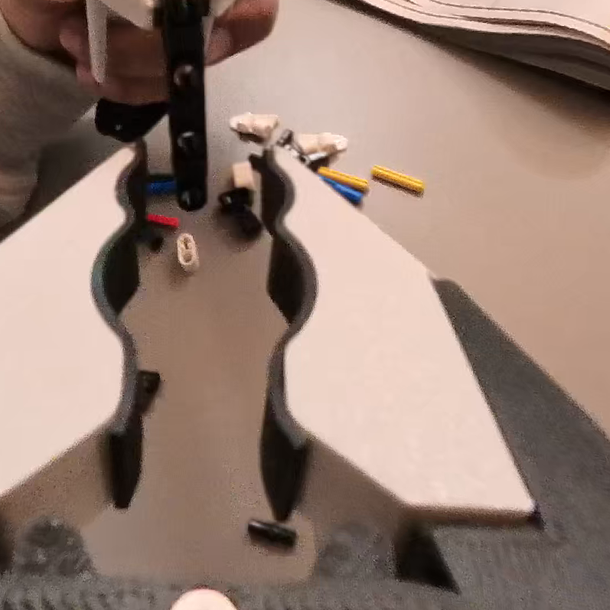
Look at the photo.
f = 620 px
If you measured straight from the spot at pixel (26, 161) to the spot at pixel (546, 131) with a ruler, what would you get in inches? Digits only. 9.3
Q: distance between the spot at pixel (603, 318) and the spot at pixel (243, 66) in inches? Digits only. 7.9
Where along the depth axis is the spot at pixel (246, 522), counting from the camera in inches? Digits only. 9.1
What's the distance from my viewpoint to the spot at pixel (111, 40) in inches? Digits only. 7.7
